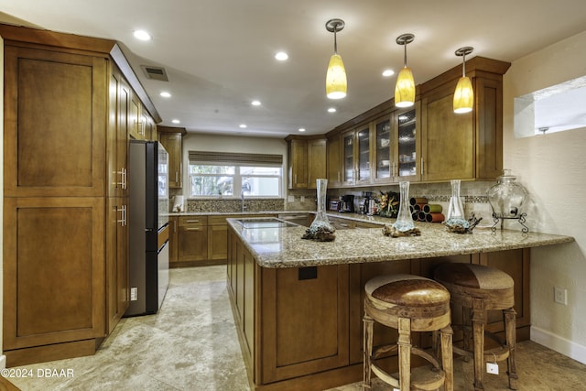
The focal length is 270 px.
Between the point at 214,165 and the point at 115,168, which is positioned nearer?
the point at 115,168

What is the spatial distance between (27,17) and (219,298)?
9.71ft

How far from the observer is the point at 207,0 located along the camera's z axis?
1.66 metres

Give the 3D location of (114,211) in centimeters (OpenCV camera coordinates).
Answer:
(-150, 14, 231)

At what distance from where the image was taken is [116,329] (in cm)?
252

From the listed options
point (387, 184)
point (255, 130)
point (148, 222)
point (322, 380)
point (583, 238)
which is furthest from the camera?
point (255, 130)

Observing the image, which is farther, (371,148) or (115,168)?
(371,148)

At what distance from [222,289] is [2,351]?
2.02m

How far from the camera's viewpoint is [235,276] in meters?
2.66

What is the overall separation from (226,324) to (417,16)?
2.92m

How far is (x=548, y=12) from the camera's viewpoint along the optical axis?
177cm

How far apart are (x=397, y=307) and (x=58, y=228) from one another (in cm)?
239

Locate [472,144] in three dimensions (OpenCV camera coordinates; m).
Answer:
(1.61, -0.46, 2.46)

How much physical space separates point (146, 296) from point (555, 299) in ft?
11.9

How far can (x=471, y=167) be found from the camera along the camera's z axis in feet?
8.06

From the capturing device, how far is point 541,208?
2.27m

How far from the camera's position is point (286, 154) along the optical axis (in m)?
5.77

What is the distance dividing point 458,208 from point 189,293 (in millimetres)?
3139

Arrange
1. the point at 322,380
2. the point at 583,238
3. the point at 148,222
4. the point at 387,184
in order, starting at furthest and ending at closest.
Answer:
the point at 387,184, the point at 148,222, the point at 583,238, the point at 322,380

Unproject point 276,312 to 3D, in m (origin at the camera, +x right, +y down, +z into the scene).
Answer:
(-0.10, 0.68, 1.60)

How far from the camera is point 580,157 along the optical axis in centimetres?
204

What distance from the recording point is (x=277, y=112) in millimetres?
3893

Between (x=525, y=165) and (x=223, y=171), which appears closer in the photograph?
(x=525, y=165)
